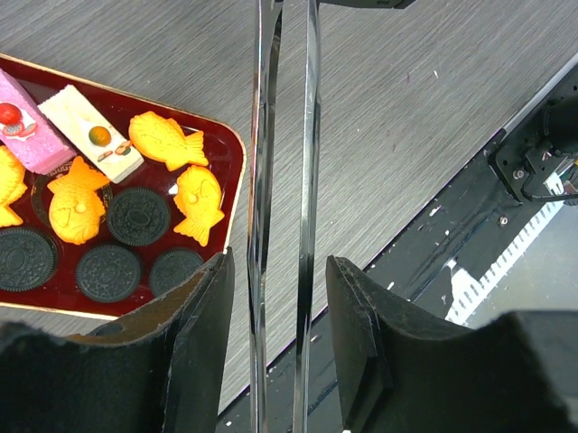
Would a right-to-left scan of this photo reach the pink pastry near (27, 134) before the black round pastry near (139, 214)?
no
Should a hand pushing the pink pastry near (27, 134) toward the gripper rest on its right side, camera's view?
no
